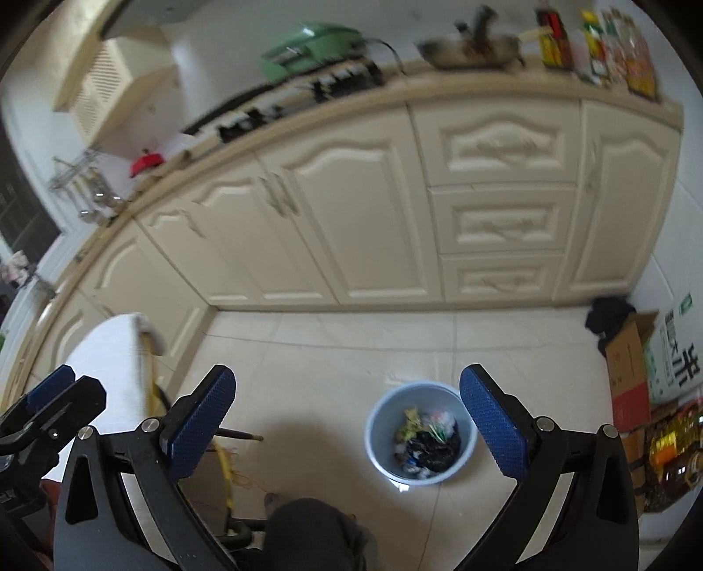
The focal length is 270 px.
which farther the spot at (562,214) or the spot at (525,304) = the spot at (525,304)
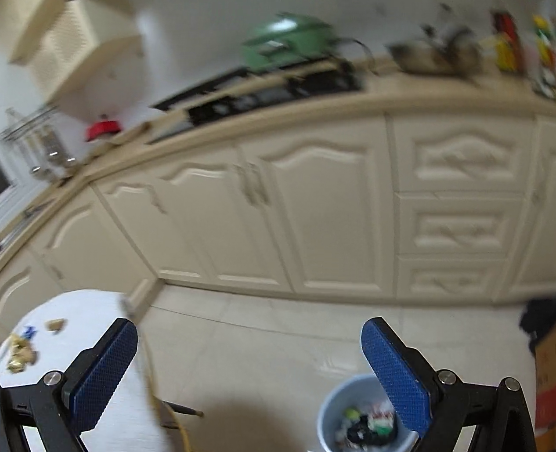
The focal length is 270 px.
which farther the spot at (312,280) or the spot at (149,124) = the spot at (149,124)
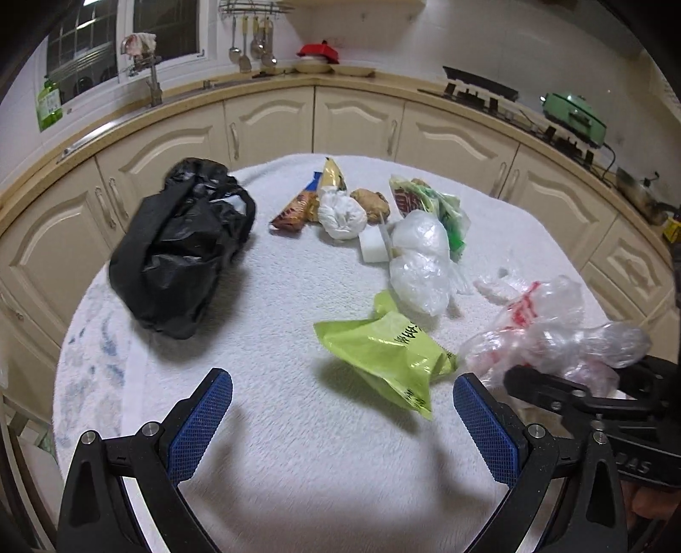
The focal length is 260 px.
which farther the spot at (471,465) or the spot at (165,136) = the spot at (165,136)
